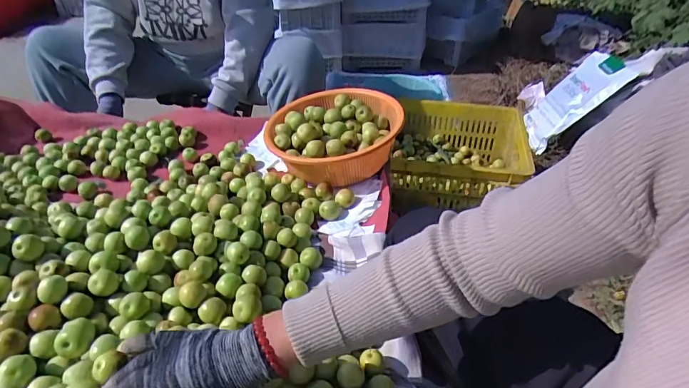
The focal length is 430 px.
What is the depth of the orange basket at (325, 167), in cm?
86.6
